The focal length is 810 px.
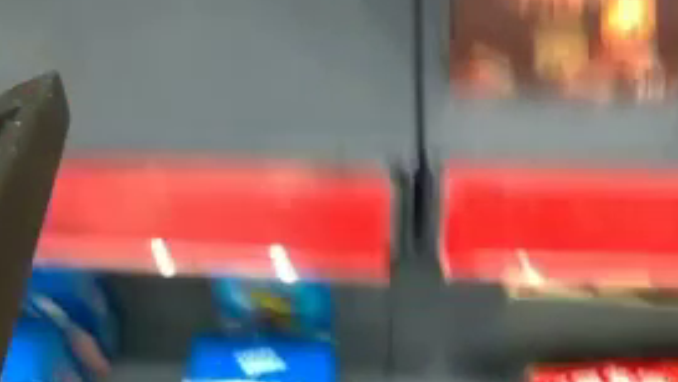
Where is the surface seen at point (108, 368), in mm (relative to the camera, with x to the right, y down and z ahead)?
(-188, 142, 666)

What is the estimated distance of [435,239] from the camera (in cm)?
31.1

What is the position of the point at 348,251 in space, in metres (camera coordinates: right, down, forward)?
(0.003, 0.022, 0.311)

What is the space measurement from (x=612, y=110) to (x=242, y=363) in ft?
1.073

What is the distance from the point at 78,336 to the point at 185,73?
350 millimetres

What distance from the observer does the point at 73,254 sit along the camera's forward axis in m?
0.322

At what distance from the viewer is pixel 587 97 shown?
1.031ft

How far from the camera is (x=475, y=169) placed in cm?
29.8

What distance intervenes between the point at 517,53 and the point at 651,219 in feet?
0.254

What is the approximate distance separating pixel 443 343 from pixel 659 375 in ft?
0.586

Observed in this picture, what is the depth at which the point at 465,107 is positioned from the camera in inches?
12.40

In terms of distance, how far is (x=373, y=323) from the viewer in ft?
2.279

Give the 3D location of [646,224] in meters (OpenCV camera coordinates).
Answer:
(0.111, 0.011, 0.298)

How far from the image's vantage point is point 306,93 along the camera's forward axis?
0.323 m

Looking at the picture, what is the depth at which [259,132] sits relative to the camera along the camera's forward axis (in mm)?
312

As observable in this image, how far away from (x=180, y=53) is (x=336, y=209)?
0.098 metres

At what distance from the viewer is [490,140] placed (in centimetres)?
30.6

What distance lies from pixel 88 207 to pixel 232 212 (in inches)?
2.22
